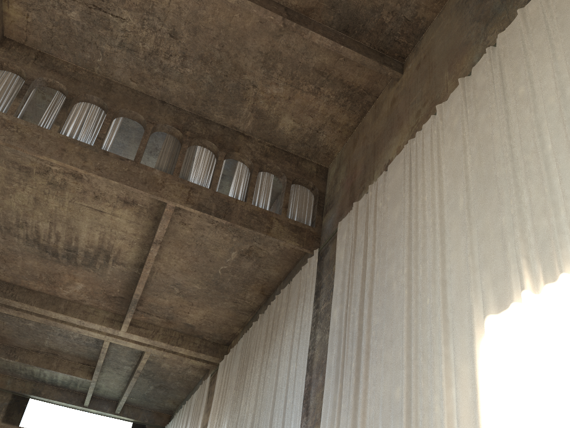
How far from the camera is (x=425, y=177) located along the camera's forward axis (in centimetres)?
863

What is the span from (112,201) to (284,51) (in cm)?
519

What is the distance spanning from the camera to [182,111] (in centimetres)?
1349

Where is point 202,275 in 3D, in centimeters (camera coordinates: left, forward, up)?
(230, 1508, -171)

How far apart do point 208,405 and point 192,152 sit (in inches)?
371

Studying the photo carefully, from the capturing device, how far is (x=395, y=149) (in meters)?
10.6

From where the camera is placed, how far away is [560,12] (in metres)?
6.85

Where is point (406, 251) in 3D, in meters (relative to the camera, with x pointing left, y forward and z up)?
(-1.82, 8.16, -0.56)

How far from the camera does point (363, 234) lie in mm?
10085

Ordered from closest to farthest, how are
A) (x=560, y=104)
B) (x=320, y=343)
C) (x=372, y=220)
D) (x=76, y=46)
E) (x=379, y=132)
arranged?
(x=560, y=104), (x=372, y=220), (x=320, y=343), (x=379, y=132), (x=76, y=46)

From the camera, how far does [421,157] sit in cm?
893

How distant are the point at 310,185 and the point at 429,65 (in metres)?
4.48

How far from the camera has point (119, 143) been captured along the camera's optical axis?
1767 centimetres

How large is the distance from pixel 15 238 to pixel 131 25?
6726mm

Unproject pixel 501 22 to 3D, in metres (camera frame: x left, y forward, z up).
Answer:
(-3.20, 8.52, 2.79)

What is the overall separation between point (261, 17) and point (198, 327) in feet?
32.7

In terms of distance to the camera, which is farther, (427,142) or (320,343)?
(320,343)

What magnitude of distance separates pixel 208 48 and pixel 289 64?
1.75 m

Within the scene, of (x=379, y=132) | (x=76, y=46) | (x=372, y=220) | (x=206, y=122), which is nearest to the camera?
(x=372, y=220)

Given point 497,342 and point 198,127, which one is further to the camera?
point 198,127

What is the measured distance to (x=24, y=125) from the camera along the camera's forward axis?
37.7 ft

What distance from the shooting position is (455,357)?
19.9 ft
